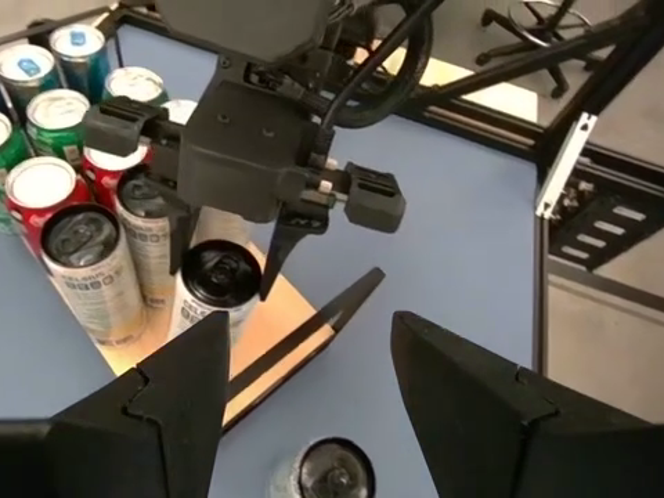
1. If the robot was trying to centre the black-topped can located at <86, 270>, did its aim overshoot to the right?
Yes
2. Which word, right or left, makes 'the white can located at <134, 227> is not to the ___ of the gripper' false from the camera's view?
Left
